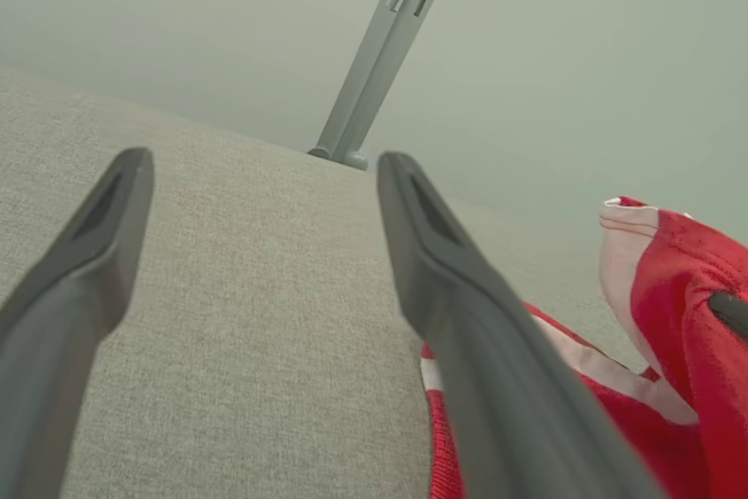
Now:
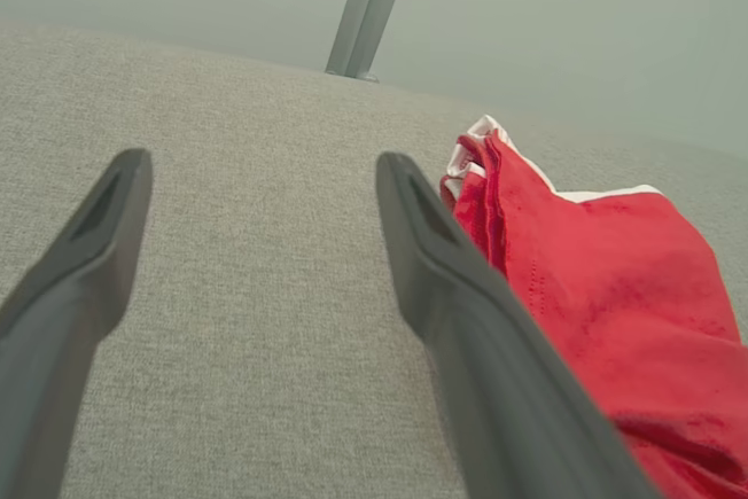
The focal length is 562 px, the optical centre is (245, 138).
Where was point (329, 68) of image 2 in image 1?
[319, 149]
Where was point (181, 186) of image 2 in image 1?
[172, 278]
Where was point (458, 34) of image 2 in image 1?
[448, 125]
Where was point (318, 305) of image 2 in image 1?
[299, 423]
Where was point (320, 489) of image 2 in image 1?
out of view
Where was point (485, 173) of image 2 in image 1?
hidden
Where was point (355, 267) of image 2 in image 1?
[337, 382]
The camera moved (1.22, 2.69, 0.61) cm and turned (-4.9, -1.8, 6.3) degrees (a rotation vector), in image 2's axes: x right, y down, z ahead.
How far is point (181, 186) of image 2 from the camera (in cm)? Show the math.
Same point in image 1: (172, 278)
Lens distortion: small
With the camera's turn undone = (172, 278) rotated by (4.9, 1.8, -6.3) degrees = (204, 234)
Parallax in y = 234 - 186 = 48 px
Pixels from centre = 234 - 138 = 96 px
Depth = (focal length · move down - pixels from centre · move ahead) / parallax = (562 · 2.69 - 96 · 0.61) / 48 = (1511.78 - 58.56) / 48 = 1453.22 / 48 = 30.3 cm
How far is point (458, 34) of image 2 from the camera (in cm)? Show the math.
Same point in image 1: (448, 125)
Lens distortion: small
With the camera's turn undone = (448, 125) rotated by (4.9, 1.8, -6.3) degrees = (464, 53)
Parallax in y = 53 - 34 = 19 px
Pixels from centre = 53 - 138 = -85 px
Depth = (focal length · move down - pixels from centre · move ahead) / parallax = (562 · 2.69 - (-85) · 0.61) / 19 = (1511.78 - (-51.85)) / 19 = 1563.63 / 19 = 82.3 cm
